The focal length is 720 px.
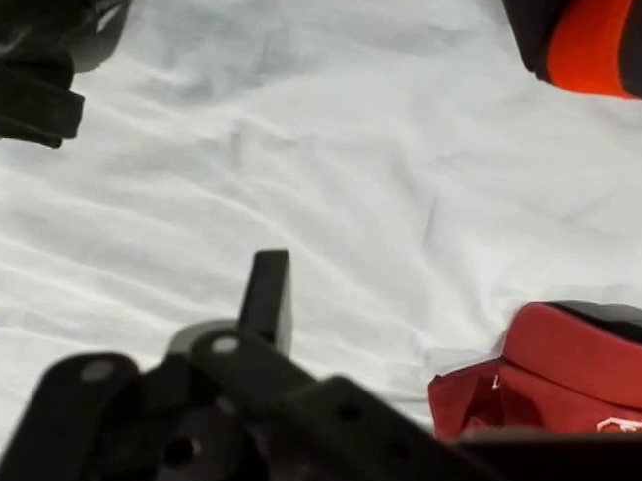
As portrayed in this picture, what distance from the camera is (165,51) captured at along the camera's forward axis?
33.4 centimetres

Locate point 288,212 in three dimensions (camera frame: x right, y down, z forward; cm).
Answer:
(-1.8, -1.6, 40.8)

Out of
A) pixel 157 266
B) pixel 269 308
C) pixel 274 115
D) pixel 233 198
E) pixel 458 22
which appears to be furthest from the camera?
pixel 157 266

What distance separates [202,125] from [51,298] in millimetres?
243

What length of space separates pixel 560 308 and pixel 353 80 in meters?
0.195

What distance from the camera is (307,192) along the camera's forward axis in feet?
1.283

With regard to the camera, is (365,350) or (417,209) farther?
(365,350)

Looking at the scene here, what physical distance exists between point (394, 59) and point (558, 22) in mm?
85

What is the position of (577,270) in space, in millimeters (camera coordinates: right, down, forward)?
(143, 16, 397)

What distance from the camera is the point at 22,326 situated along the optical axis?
58.9 centimetres

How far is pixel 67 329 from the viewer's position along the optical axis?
22.74 inches

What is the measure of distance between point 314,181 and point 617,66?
0.189 meters

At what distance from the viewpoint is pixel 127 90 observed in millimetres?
359

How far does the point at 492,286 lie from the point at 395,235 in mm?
70

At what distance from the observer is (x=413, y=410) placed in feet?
1.875

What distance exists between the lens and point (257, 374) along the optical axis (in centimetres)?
10.9

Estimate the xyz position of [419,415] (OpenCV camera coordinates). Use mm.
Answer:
(78, 138, 574)

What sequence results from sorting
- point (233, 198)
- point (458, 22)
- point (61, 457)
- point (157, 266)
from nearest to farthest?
point (61, 457)
point (458, 22)
point (233, 198)
point (157, 266)

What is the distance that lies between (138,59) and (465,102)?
154mm

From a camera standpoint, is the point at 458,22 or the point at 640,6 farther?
the point at 458,22

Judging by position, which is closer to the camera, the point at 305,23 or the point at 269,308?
the point at 269,308

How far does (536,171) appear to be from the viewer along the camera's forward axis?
345 millimetres

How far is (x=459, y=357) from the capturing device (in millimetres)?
497
